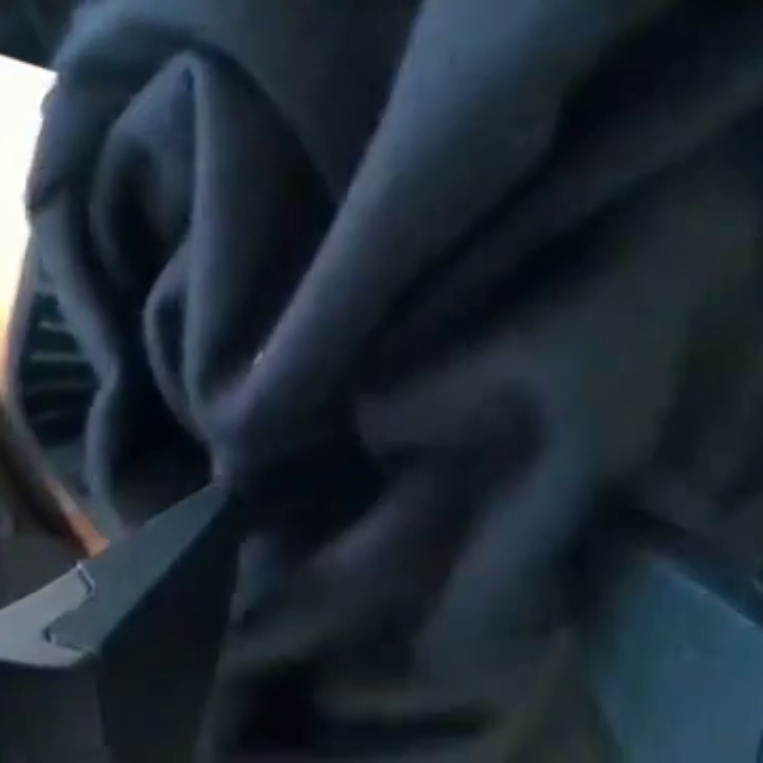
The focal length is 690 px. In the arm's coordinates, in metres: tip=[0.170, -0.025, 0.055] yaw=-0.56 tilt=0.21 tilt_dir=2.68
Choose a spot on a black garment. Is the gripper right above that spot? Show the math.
Black garment: at (335, 424)
Where the gripper would land: (382, 507)
Error right in the image: about -0.006 m
Error up in the image: about 0.017 m
Image right, in the arm's axes = (cos(yaw), sin(yaw)) = (cos(-0.56), sin(-0.56)) = (0.847, -0.531)
Image up, in the arm's axes = (-sin(yaw), cos(yaw)) = (0.531, 0.847)
Move = error right * image right + error up * image up = -0.006 * (0.847, -0.531) + 0.017 * (0.531, 0.847) = (0.004, 0.018) m
Target = tip + move = (0.170, -0.025) + (0.004, 0.018) = (0.174, -0.007) m
Length of the move = sqrt(0.004^2 + 0.018^2) = 0.018 m
Lined up (within 0.02 m)? 0.018 < 0.02, so yes
